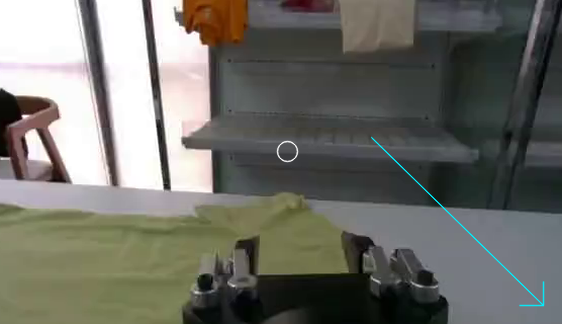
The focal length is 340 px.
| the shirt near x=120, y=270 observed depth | 0.34 m |
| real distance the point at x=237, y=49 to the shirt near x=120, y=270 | 1.13 m |
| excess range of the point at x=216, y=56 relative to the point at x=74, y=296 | 1.04 m |
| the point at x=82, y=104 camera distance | 1.80 m |
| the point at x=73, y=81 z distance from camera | 1.76 m |
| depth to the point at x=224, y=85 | 1.37 m |
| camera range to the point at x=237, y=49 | 1.32 m |
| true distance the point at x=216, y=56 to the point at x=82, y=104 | 0.91 m |
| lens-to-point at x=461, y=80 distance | 1.13 m |
